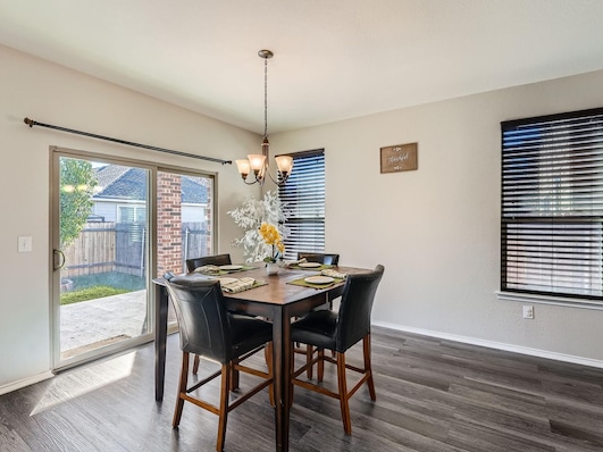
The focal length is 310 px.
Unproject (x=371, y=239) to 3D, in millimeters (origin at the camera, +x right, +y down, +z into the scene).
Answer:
(902, 164, 3909)

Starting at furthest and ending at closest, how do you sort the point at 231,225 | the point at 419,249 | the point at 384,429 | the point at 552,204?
the point at 231,225 → the point at 419,249 → the point at 552,204 → the point at 384,429

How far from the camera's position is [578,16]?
1958 mm

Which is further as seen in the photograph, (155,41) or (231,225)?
(231,225)

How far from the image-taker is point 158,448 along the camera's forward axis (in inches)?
73.6

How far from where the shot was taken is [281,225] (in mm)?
4559

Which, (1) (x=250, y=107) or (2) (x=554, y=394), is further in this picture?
(1) (x=250, y=107)

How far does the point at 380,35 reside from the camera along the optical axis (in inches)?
89.5

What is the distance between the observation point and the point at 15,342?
104 inches

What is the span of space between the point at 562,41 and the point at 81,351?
4798mm

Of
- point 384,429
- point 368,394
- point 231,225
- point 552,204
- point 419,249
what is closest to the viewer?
point 384,429

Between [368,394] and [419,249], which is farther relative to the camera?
[419,249]

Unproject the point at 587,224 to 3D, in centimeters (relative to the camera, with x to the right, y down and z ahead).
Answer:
(260, -2, 266)

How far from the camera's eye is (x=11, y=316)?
2.63 meters

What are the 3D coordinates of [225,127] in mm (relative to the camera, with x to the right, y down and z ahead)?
(-1005, -1325, 4349)

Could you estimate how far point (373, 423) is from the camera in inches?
78.5

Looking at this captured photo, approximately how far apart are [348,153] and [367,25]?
78.1 inches

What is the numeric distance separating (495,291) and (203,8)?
11.4 ft

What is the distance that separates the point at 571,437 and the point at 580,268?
62.3 inches

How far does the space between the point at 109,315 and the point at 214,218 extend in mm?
1586

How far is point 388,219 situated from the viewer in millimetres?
3775

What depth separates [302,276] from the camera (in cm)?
252

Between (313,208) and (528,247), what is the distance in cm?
260
